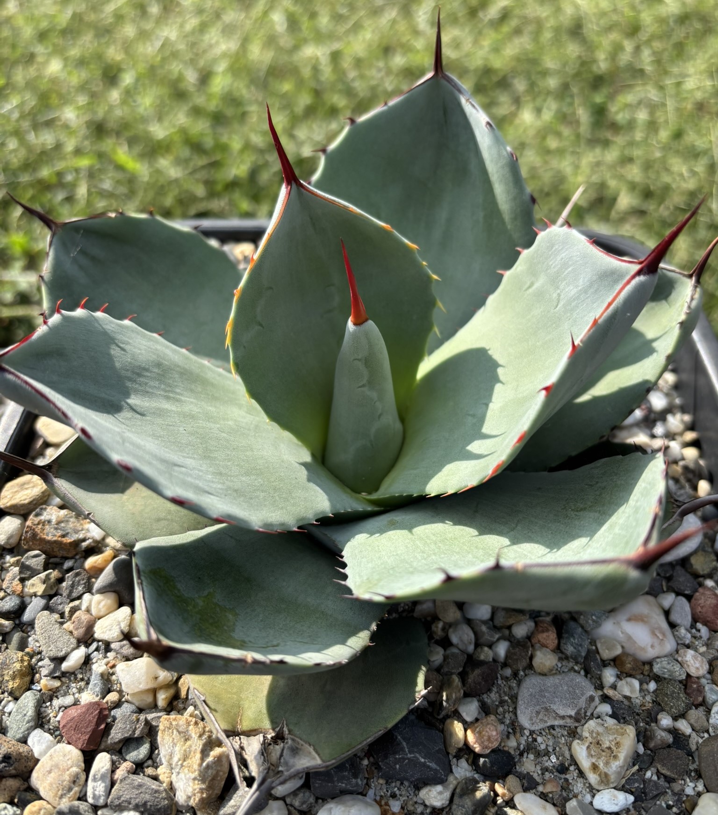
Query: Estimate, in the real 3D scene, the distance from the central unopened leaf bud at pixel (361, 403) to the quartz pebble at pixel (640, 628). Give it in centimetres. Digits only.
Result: 13.1
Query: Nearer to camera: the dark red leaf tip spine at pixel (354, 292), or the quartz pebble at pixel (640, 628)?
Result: dark red leaf tip spine
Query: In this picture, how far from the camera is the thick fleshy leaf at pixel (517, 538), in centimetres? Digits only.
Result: 34.8
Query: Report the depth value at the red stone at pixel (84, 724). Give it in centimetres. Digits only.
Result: 37.9
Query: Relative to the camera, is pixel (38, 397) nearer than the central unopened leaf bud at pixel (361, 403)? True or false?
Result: True
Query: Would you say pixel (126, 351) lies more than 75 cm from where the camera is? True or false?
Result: False
